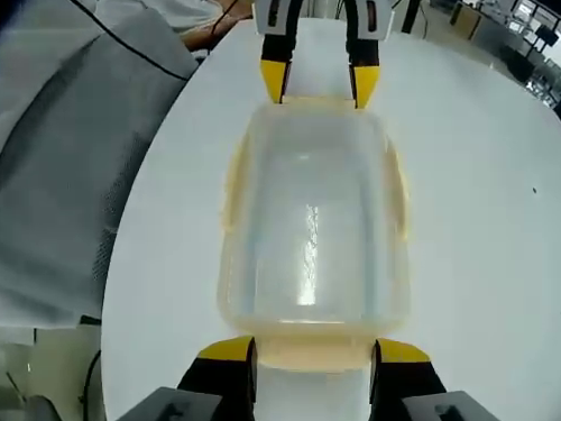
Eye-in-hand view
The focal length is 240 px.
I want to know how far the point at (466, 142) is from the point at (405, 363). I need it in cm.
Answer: 33.6
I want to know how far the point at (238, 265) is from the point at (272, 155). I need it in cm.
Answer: 11.5
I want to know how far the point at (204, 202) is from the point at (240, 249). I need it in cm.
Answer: 6.4
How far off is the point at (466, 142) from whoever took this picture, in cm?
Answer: 25.8
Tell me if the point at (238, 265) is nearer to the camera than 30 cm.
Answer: yep
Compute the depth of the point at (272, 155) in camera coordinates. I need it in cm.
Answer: 24.1
